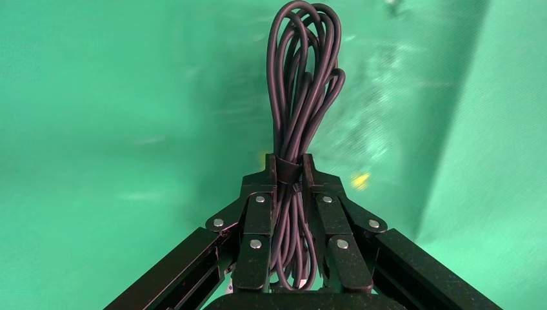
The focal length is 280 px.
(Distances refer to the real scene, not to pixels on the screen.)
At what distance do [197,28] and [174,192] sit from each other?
11.5cm

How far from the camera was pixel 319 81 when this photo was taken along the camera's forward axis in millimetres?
144

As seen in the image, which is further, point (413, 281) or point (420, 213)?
point (420, 213)

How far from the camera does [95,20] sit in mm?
185

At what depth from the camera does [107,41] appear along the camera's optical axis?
0.615 feet

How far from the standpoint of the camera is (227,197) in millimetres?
204

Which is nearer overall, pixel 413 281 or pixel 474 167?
pixel 413 281

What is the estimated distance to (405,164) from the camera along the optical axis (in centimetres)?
19.3

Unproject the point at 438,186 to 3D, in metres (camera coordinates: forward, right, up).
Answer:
(0.195, 0.115, -0.019)

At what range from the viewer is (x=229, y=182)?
20.2 centimetres

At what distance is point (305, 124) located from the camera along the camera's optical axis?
151 millimetres

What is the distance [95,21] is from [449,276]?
0.236 metres

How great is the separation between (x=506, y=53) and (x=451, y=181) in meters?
0.087

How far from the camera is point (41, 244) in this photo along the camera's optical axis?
21.6cm

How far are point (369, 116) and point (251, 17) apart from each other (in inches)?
3.95

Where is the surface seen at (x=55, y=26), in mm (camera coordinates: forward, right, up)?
(187, -147, 88)

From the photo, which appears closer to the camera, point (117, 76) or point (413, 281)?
point (413, 281)

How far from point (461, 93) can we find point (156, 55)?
0.668ft

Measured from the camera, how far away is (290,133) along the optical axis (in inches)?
5.94

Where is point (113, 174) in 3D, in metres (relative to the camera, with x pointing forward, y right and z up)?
(0.206, -0.118, -0.012)
